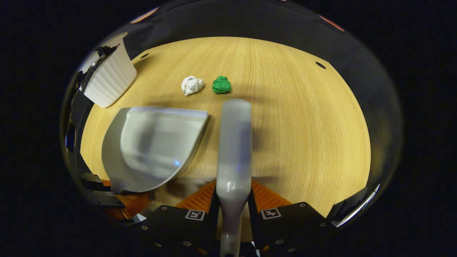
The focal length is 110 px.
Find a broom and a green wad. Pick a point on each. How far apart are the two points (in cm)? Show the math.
Broom: pixel (234, 142), depth ≈ 11.1 cm
Green wad: pixel (221, 84), depth ≈ 17.7 cm
Difference across the image ≈ 10.3 cm
Depth difference = 17.7 − 11.1 = 6.6 cm
Distance = √(difference across the image² + depth difference²) = √(10.3² + 6.6²) = 12.2 cm
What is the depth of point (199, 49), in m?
0.289
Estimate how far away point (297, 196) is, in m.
0.125
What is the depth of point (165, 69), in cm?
24.9
